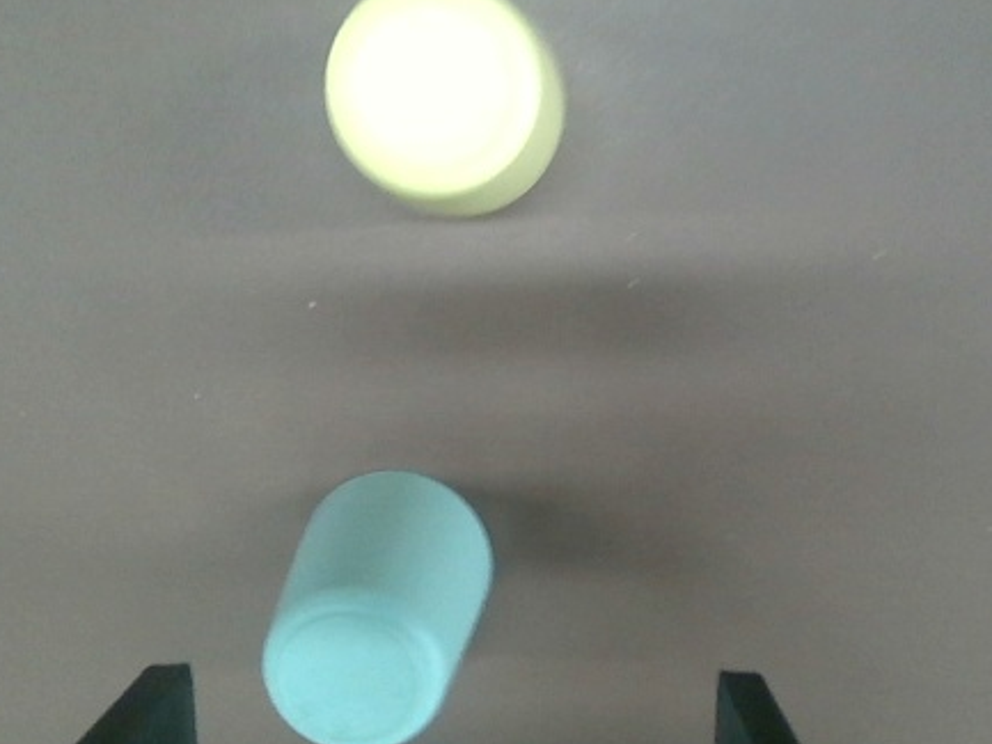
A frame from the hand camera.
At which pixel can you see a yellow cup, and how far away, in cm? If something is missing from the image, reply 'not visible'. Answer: (441, 92), 23 cm
